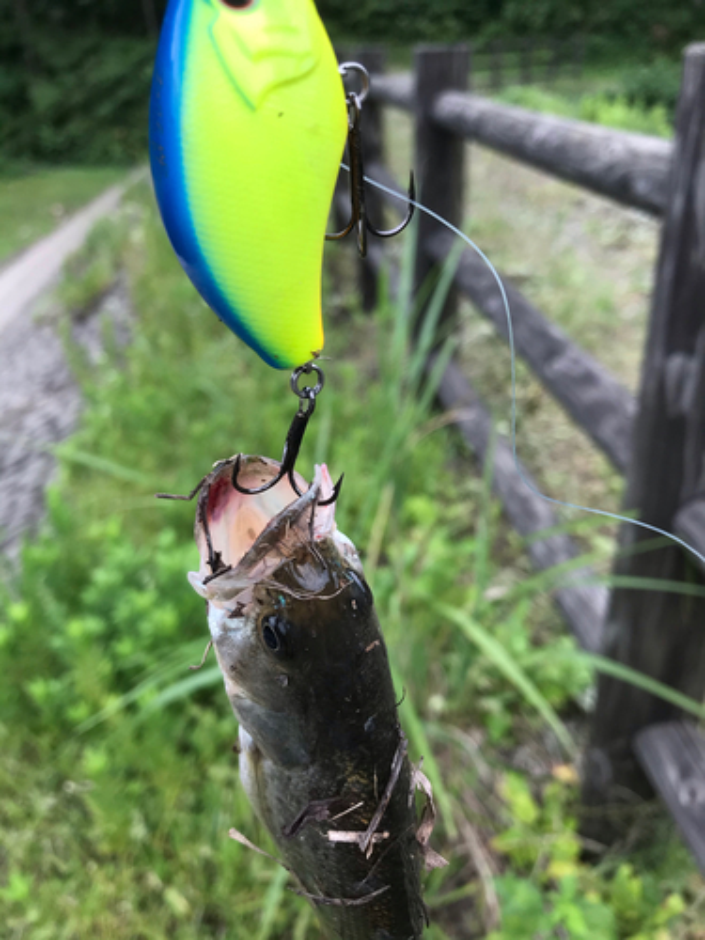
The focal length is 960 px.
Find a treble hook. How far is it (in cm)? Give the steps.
Pixel: (360, 170)
Edge pixels: (352, 62), (365, 254)
Size in the image = sqrt((365 - 352)^2 + (254 - 62)^2) = 192 px
True size: about 5.6 cm
Depth = focal length * true size / size in the image = 960 * 5.6 / 192 = 28.0 cm
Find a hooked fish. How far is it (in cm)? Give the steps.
Pixel: (313, 698)
Edge pixels: (241, 457), (380, 939)
Size in the image = sqrt((380 - 241)^2 + (939 - 457)^2) = 502 px
True size: about 14.3 cm
Depth = focal length * true size / size in the image = 960 * 14.3 / 502 = 27.3 cm
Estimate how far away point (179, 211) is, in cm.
25.5
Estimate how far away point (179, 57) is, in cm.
24.8
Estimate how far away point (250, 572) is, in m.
0.26
